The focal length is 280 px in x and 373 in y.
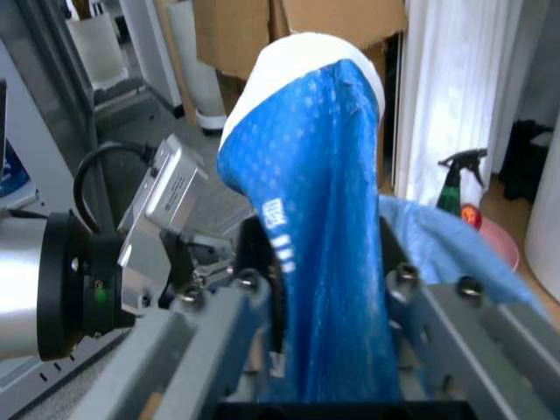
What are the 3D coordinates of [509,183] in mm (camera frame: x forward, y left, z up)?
(853, -711, 70)

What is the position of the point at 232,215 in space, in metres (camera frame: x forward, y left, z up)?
(1.051, 0.162, -0.005)

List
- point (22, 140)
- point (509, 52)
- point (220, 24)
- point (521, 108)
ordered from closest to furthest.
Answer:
point (22, 140) → point (509, 52) → point (220, 24) → point (521, 108)

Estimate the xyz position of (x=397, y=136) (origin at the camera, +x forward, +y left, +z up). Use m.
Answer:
(0.861, -0.370, 0.175)

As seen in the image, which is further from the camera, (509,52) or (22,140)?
(509,52)

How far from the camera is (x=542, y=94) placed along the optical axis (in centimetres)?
91.3

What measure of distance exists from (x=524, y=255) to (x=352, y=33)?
0.591 metres

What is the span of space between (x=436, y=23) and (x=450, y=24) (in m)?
0.030

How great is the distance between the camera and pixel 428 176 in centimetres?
77.1

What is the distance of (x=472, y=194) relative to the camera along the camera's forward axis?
765mm

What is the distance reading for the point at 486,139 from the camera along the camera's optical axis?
0.697m

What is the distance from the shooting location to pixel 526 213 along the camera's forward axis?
0.786m

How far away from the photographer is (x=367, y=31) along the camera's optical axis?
67.7 centimetres

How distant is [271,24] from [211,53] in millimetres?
319

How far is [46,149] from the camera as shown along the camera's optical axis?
1.706 feet

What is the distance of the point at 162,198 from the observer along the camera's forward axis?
0.269 meters

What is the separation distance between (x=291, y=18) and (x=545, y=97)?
0.896 metres

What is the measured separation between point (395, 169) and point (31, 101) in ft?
3.011

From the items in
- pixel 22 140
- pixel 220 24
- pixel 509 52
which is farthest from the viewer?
pixel 220 24

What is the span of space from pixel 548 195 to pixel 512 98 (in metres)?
0.321

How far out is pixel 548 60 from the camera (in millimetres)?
871

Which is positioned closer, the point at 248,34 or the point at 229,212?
the point at 248,34

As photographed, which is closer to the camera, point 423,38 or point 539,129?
point 423,38
